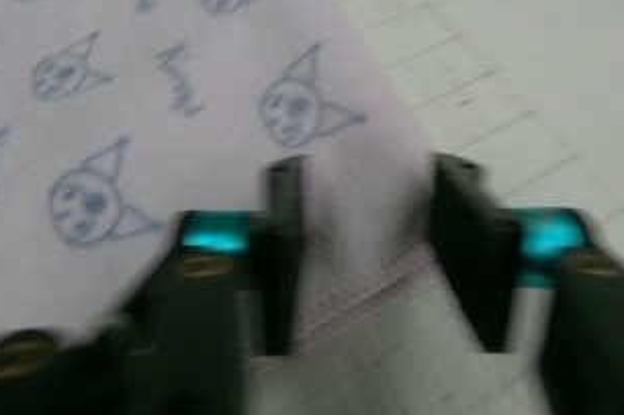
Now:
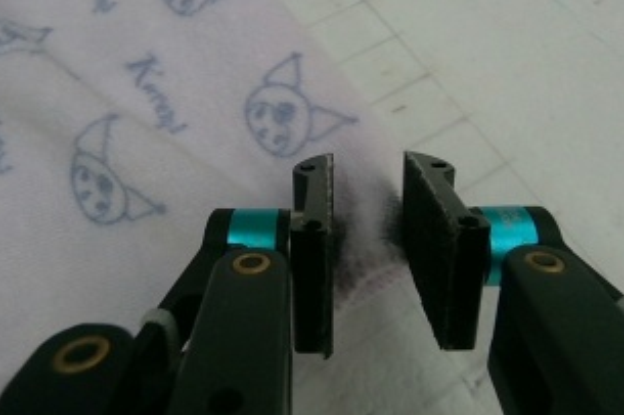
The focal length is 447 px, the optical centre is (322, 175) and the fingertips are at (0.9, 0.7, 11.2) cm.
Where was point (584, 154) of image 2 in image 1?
out of view
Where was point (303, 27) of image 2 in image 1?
[361, 28]
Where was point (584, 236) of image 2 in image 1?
out of view
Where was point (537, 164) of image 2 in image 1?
[606, 158]
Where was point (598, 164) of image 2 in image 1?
out of view
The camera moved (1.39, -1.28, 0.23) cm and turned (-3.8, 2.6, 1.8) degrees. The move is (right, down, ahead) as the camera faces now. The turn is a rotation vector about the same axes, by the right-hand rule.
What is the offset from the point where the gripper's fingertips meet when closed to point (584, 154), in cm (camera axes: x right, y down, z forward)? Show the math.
Same point in image 1: out of view, so can't triangulate
Estimated depth ~ 13.3 cm
Right of the camera = (x - centre x) * depth / focal length = (584 - 322) * 13.3 / 447 = 7.8 cm
Down from the camera = (y - centre y) * depth / focal length = (154 - 175) * 13.3 / 447 = -0.6 cm
Offset = (right, down, depth) - fingertips = (7.8, -0.6, 13.3) - (0.9, 0.7, 11.2) = (6.9, -1.3, 2.1) cm
Between the fingers? no
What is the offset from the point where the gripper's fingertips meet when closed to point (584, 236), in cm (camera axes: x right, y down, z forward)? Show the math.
Same point in image 1: out of view, so can't triangulate
Estimated depth ~ 12.2 cm
Right of the camera = (x - centre x) * depth / focal length = (584 - 322) * 12.2 / 447 = 7.2 cm
Down from the camera = (y - centre y) * depth / focal length = (236 - 175) * 12.2 / 447 = 1.7 cm
Offset = (right, down, depth) - fingertips = (7.2, 1.7, 12.2) - (0.9, 0.7, 11.2) = (6.3, 1.0, 1.0) cm
Between the fingers? no
